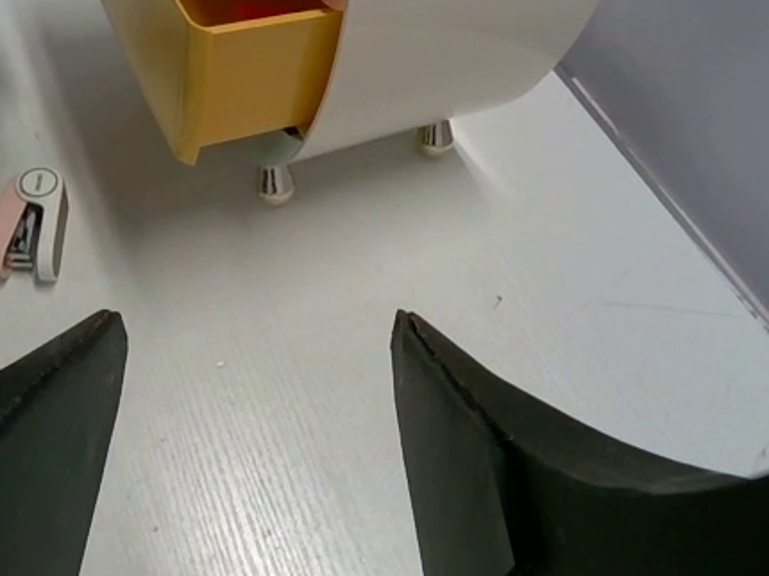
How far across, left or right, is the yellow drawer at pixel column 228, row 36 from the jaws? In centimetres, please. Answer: 1.8 centimeters to the left
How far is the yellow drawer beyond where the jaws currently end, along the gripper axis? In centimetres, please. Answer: 15.7 centimeters
